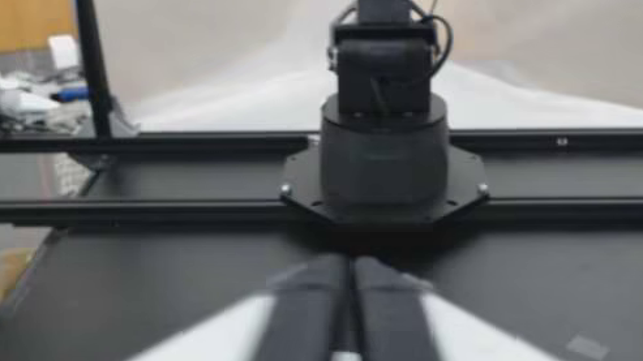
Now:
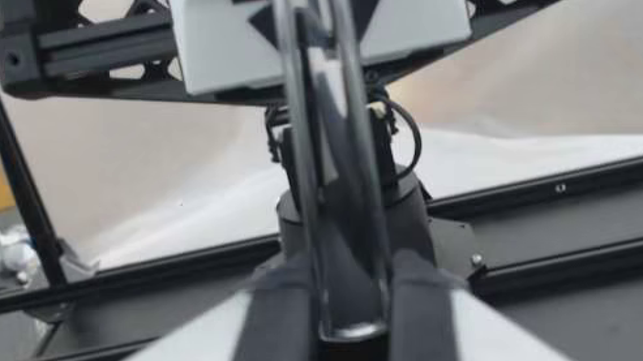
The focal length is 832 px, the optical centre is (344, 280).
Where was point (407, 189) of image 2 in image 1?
[436, 116]
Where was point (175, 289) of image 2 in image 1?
[209, 162]
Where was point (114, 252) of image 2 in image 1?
[155, 117]
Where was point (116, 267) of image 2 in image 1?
[157, 132]
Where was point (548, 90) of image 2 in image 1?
[569, 51]
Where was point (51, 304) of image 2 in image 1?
[94, 153]
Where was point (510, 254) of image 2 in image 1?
[509, 189]
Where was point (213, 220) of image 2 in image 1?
[248, 107]
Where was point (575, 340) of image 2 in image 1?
[551, 269]
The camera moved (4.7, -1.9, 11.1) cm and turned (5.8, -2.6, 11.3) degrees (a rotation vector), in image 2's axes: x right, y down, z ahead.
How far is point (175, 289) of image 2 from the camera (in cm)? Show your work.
In image 1: (209, 162)
Lens distortion: small
Without the rotation = (209, 162) rotated by (-5.8, 2.6, -11.3) degrees = (236, 272)
Shift in x = 236 - 175 = 61 px
Pixels from centre = 236 - 344 = -108 px
Depth = (focal length * move right - pixels from centre * move ahead) / shift = (832 * 4.7 - (-108) * 11.1) / 61 = (3910.4 - (-1198.8)) / 61 = 5109.2 / 61 = 83.8 cm
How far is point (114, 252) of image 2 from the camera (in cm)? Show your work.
In image 1: (155, 117)
Lens distortion: small
Without the rotation = (155, 117) rotated by (-5.8, 2.6, -11.3) degrees = (177, 239)
Shift in x = 177 - 114 = 63 px
Pixels from centre = 177 - 344 = -167 px
Depth = (focal length * move right - pixels from centre * move ahead) / shift = (832 * 4.7 - (-167) * 11.1) / 63 = (3910.4 - (-1853.7)) / 63 = 5764.1 / 63 = 91.5 cm
